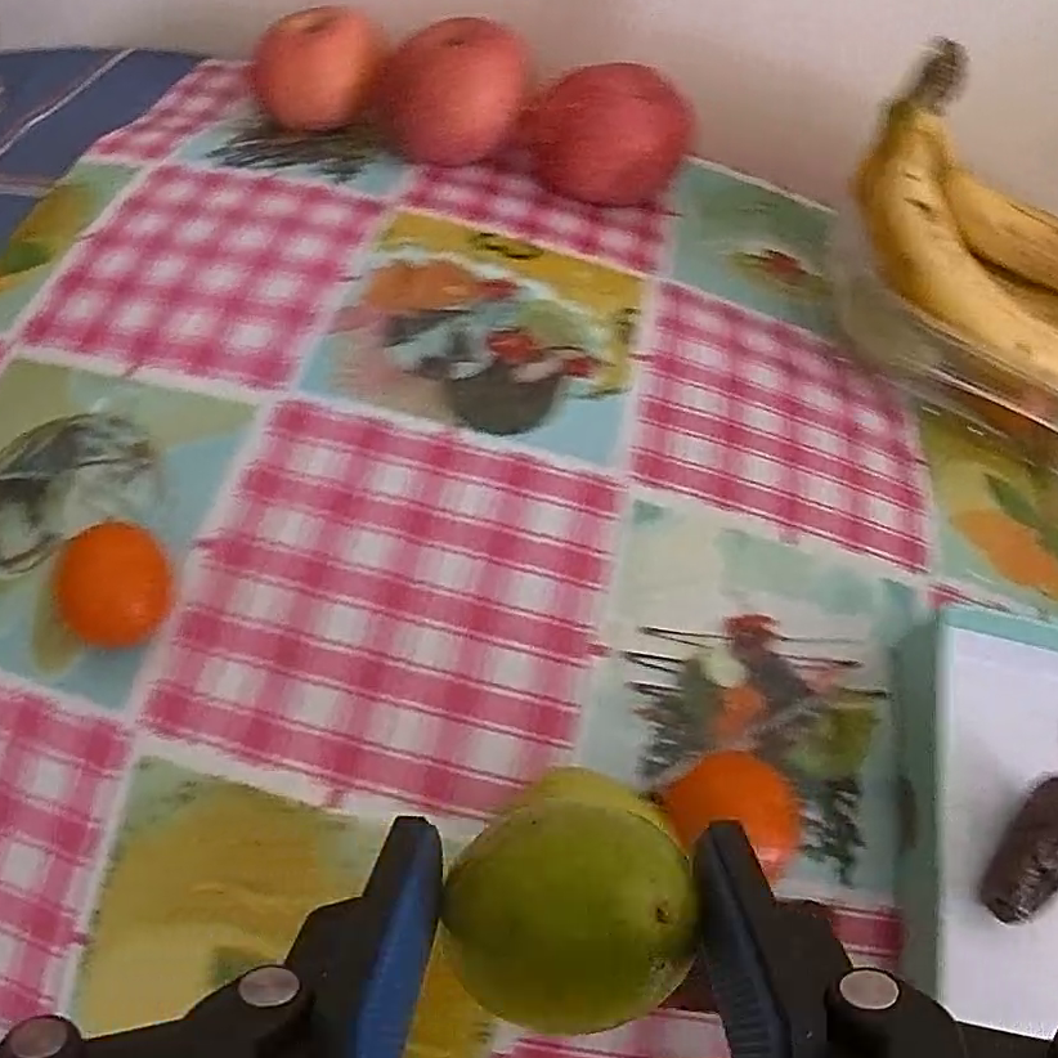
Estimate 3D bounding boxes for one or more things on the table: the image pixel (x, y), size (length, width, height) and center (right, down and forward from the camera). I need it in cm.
orange fruit: [111, 582], [3.2, 3.1, 2.7], [-11.4, 1.5, 19.9] cm

